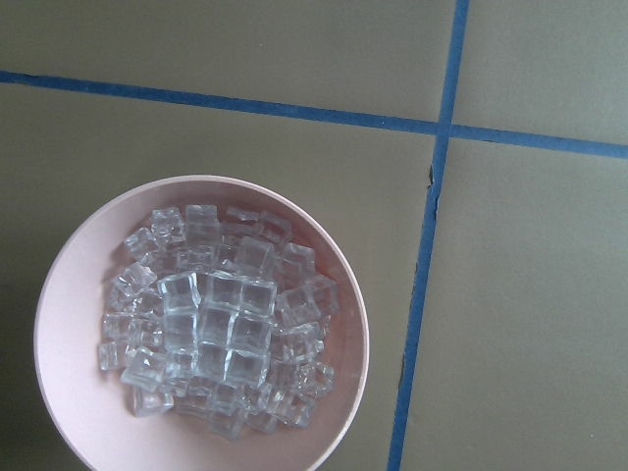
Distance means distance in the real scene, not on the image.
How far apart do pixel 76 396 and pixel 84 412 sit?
1.2 centimetres

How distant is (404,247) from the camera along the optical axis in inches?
14.13

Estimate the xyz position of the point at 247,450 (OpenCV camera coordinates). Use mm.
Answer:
(-47, 152, 317)

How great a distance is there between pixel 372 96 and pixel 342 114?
0.088 ft

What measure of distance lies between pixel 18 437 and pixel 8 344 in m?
0.078

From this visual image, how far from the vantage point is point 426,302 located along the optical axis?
1.177 feet

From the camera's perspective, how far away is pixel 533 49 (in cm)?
35.2

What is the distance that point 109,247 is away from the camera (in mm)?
308

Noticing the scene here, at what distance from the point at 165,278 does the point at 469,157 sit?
0.246m

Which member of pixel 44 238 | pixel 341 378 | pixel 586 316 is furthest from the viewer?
pixel 44 238

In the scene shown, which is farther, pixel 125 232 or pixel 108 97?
pixel 108 97

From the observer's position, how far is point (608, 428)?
13.88 inches

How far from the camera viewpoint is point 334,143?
14.21 inches

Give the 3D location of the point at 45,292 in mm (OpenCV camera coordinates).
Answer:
(-163, 36, 274)

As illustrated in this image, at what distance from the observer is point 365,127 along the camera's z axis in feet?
1.179

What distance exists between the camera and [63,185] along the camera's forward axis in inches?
14.71

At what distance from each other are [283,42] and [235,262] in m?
0.182

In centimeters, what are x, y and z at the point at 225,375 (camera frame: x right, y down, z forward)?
(-6.2, 9.7, 31.1)

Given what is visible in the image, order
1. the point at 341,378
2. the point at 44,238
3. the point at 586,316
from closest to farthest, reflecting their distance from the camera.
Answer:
1. the point at 341,378
2. the point at 586,316
3. the point at 44,238

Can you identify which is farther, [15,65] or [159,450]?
[15,65]

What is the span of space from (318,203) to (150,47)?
0.186 meters

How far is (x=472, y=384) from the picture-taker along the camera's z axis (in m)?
0.358

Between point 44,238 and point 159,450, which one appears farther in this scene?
point 44,238
